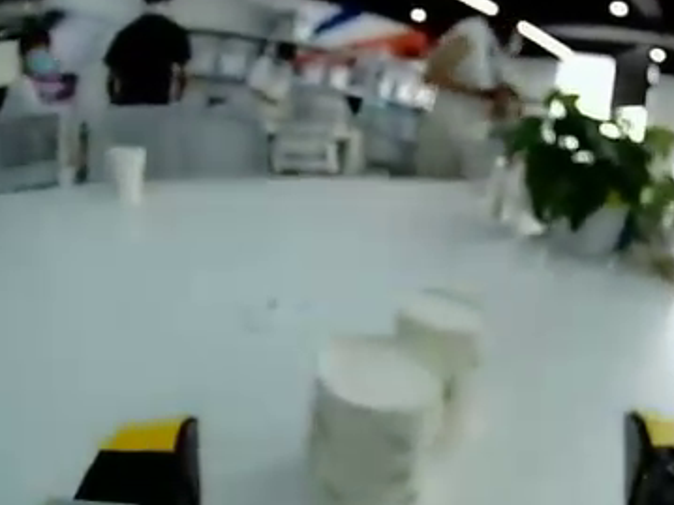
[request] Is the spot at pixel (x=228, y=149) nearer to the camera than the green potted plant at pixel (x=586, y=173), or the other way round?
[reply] green potted plant at pixel (x=586, y=173)
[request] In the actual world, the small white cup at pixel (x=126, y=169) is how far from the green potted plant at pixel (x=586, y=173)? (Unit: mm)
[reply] 793
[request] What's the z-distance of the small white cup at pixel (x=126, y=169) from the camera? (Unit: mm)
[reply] 631
